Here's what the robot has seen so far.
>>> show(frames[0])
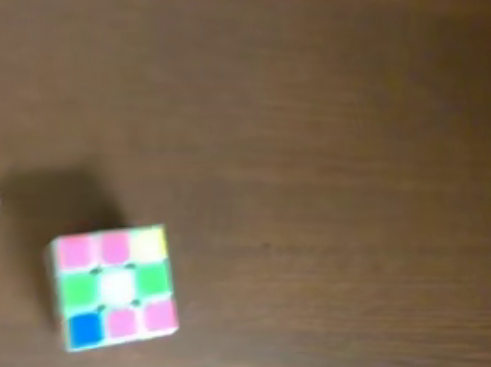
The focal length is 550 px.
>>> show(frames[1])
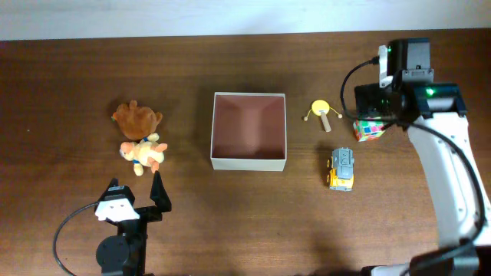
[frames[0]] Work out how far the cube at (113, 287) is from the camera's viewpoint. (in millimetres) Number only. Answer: 267
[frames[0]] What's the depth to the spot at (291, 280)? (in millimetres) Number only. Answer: 373
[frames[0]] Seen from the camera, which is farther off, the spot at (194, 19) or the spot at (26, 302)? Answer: spot at (194, 19)
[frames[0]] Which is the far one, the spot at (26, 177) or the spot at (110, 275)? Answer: spot at (26, 177)
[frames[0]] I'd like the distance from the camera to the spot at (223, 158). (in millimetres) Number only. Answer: 368
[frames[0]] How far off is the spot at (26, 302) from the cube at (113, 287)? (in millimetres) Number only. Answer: 70
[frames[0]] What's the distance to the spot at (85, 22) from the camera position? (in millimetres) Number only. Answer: 344
